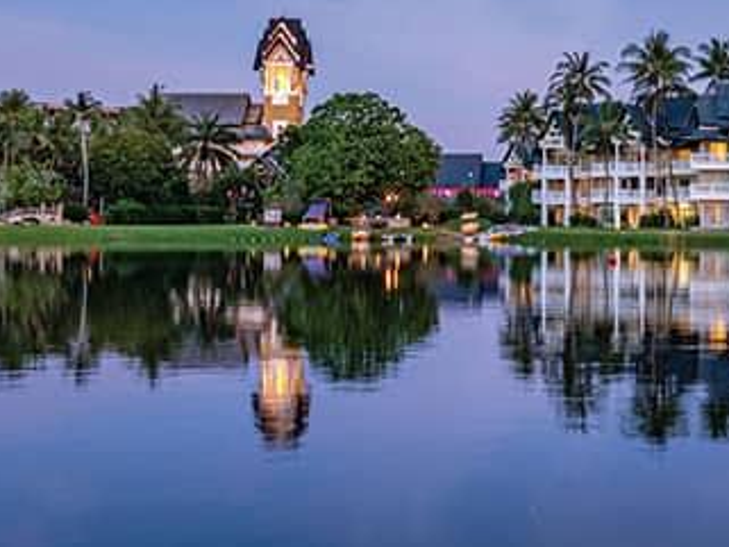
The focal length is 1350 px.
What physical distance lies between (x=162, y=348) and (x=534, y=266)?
44.1m

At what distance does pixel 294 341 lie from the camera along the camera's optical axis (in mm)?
32566

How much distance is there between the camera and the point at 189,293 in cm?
4935

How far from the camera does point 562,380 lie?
84.1ft

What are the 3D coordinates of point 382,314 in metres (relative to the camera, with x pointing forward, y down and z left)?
(40.86, 1.25, -0.58)

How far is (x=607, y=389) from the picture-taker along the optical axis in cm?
2415

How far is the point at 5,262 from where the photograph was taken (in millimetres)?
74699

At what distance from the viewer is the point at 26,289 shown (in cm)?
5167

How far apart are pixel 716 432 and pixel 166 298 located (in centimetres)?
3028

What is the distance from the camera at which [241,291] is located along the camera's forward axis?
50.8 m

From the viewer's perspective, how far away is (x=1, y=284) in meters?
54.3

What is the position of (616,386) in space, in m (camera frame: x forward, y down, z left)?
(24.38, 2.09, -4.63)

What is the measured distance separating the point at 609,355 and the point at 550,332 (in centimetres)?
562

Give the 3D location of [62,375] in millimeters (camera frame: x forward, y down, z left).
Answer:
(26554, 1969, 5759)

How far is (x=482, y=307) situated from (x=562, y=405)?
70.2ft

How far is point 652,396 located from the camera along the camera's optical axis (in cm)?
2315
